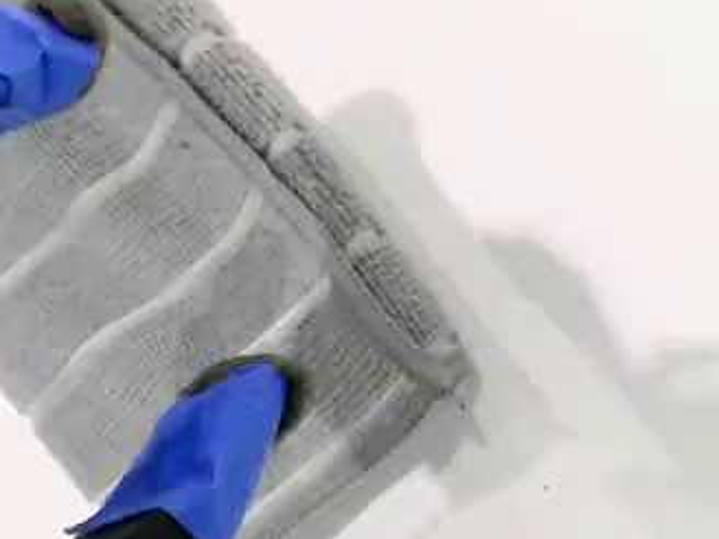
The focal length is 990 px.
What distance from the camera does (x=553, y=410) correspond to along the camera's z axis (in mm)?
200

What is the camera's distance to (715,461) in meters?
0.190

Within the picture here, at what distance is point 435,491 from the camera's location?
0.216 m

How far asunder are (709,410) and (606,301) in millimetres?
28

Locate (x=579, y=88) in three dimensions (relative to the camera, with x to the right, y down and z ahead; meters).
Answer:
(0.040, -0.032, 0.179)

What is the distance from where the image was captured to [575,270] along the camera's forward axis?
0.189m

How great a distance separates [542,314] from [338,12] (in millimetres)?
71

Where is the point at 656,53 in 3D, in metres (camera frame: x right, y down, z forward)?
(0.051, -0.037, 0.172)

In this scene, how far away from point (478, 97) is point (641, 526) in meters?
0.091

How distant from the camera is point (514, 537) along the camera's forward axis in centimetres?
21.1

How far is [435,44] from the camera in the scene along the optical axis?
7.35 inches

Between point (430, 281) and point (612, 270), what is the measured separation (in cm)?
3.6

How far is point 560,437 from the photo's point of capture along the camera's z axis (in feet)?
0.658

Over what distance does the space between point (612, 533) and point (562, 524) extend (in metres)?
0.010

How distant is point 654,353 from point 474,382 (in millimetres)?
37

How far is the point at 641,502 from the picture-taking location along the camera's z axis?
0.198m

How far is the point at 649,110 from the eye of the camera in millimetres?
176

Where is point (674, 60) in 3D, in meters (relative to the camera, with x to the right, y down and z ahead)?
(0.054, -0.036, 0.172)
